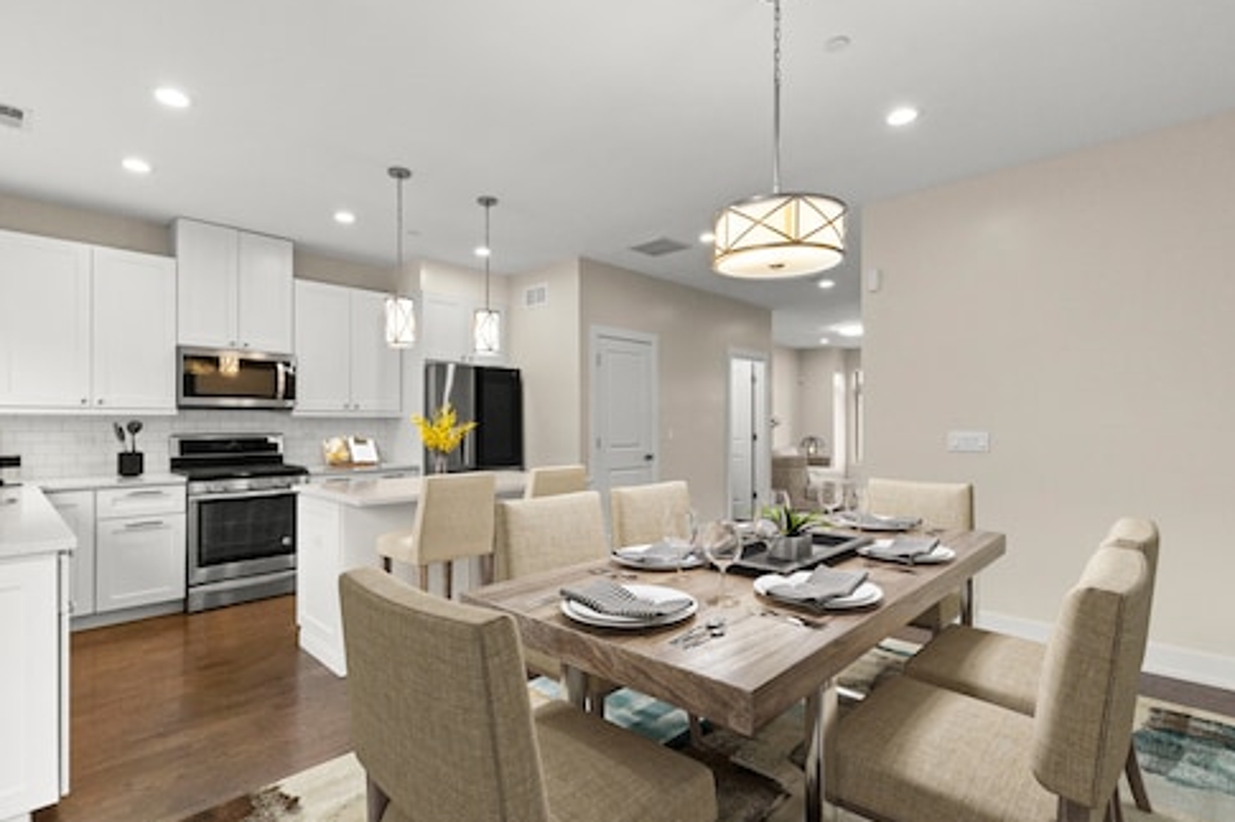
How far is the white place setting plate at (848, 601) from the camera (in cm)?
159.4
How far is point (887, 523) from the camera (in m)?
2.447
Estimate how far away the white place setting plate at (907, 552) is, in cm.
198.9
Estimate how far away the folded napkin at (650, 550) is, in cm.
198.8
